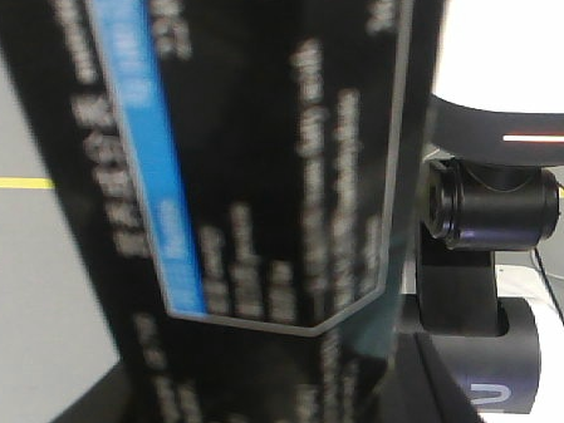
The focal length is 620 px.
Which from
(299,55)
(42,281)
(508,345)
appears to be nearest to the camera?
(299,55)

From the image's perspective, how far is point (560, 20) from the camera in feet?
1.769

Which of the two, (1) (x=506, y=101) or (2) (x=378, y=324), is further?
(1) (x=506, y=101)

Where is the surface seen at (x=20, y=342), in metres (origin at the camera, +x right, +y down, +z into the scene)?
(-0.611, 0.306, 1.459)

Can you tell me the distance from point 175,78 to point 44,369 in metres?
1.493

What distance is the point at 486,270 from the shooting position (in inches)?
38.11

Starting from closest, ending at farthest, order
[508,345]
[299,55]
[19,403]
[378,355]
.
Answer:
[299,55], [378,355], [508,345], [19,403]

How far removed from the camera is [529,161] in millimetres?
612

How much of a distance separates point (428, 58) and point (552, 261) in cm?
178.9

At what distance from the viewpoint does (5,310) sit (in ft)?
5.060

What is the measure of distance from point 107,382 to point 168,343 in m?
0.033

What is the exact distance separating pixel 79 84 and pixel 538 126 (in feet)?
2.020

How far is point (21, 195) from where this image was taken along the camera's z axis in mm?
1943

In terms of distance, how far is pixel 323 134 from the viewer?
0.161 ft

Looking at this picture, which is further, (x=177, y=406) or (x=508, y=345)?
(x=508, y=345)

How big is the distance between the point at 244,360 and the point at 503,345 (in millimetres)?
926

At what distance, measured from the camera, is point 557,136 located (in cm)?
60.3

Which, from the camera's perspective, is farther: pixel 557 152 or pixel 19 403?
pixel 19 403

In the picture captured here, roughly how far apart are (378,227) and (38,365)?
149.8 centimetres

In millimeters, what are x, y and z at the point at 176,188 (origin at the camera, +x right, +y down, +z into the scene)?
(-9, -2, 50)

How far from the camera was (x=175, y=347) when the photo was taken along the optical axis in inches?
2.39

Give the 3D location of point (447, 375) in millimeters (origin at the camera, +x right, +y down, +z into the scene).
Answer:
(25, 24, 91)

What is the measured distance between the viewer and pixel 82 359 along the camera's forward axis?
1414 mm
